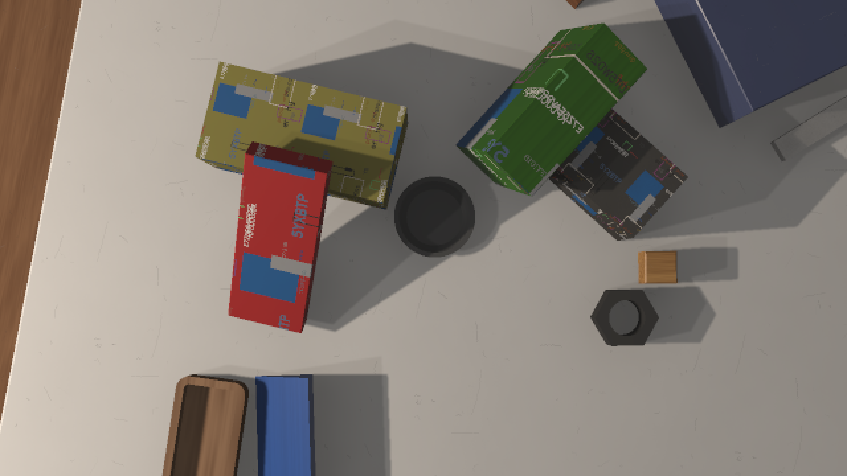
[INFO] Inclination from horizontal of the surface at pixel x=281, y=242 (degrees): 37 deg
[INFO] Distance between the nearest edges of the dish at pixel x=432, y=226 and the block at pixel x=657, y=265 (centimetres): 11.8 centimetres
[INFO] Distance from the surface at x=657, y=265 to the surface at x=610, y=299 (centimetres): 4.0 centimetres
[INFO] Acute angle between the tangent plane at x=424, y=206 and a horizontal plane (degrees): 0 deg
